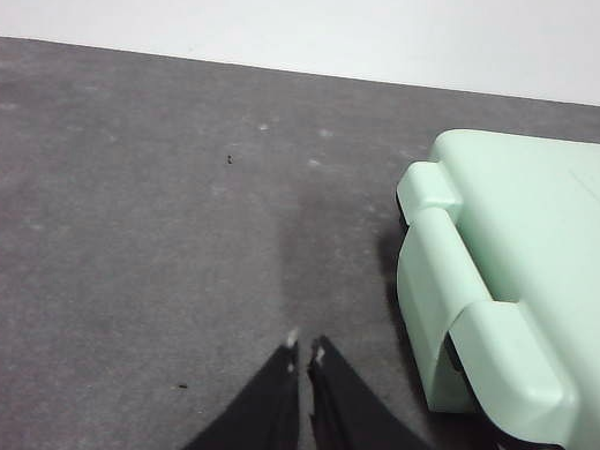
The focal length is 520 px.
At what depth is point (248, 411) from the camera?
0.284ft

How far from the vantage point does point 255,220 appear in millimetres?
379

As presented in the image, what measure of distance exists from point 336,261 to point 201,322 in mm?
105

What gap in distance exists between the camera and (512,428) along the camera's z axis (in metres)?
0.179

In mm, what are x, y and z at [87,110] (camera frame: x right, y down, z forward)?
(-201, -109, 501)

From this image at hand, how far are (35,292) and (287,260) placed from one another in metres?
0.148

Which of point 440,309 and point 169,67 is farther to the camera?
point 169,67

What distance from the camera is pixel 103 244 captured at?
33.4cm

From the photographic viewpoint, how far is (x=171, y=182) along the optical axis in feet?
1.341

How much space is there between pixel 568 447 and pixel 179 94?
500 mm

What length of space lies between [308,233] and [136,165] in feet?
0.511

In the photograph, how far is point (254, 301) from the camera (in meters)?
0.308

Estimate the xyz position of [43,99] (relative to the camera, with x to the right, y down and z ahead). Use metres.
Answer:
(-0.244, -0.119, 0.506)

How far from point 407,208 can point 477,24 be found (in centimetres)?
47.5

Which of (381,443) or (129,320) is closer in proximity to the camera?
(381,443)

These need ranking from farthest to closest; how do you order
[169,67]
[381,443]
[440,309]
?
1. [169,67]
2. [440,309]
3. [381,443]

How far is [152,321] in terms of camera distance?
0.935ft

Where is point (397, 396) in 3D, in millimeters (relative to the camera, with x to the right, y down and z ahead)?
(49, 86, 262)

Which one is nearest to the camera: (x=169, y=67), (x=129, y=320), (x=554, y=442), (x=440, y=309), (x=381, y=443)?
(x=381, y=443)

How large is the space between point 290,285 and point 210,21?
0.445 m

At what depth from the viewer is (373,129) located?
1.820ft

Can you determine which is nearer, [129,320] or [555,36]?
[129,320]

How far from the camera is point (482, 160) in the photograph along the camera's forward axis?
0.990 feet
